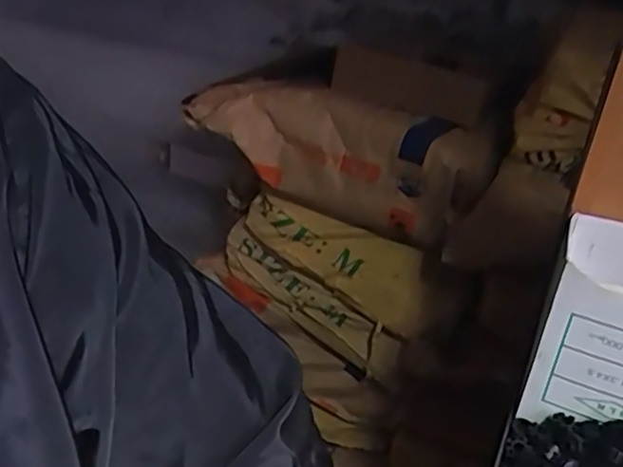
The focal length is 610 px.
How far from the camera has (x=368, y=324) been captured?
1114 mm

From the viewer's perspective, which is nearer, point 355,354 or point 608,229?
point 608,229

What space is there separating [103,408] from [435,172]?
2.543 ft

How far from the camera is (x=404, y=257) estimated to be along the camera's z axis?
3.303ft

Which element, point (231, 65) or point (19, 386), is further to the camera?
point (231, 65)

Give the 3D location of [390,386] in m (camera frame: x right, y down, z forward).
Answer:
(0.147, 0.285, 1.123)

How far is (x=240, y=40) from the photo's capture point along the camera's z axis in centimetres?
153.6

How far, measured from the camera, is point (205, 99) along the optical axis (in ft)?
3.607

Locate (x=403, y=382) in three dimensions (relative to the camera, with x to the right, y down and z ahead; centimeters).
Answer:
(16.6, 27.2, 109.9)

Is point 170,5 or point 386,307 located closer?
point 386,307

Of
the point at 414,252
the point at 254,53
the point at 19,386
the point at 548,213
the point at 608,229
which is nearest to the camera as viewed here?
the point at 19,386

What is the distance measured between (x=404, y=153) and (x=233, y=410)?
74.0 centimetres

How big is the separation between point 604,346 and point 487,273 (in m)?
0.553

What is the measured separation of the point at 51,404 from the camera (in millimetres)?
190

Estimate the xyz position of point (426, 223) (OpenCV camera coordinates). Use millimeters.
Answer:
(185, -16, 969)

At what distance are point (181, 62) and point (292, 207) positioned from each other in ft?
2.274

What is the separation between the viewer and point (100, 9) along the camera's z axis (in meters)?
1.599

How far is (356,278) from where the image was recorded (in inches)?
43.08

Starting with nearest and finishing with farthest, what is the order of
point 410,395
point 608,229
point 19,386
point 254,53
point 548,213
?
point 19,386 → point 608,229 → point 548,213 → point 410,395 → point 254,53

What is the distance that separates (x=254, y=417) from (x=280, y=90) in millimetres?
838

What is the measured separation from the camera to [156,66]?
161.8cm

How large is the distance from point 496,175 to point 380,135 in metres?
0.197

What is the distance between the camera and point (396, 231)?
3.308ft
